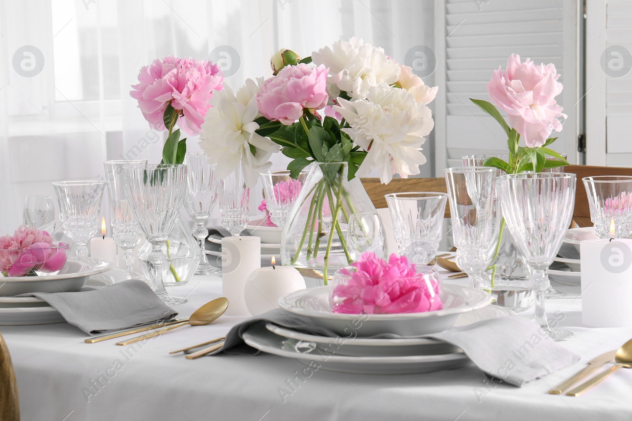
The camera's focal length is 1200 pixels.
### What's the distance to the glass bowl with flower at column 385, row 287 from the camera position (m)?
1.28 metres

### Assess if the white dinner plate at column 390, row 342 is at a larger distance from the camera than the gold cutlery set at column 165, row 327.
no

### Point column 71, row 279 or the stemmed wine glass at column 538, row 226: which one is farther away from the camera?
point column 71, row 279

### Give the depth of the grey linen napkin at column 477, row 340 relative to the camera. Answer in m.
1.23 metres

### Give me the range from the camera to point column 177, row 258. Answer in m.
1.73 metres

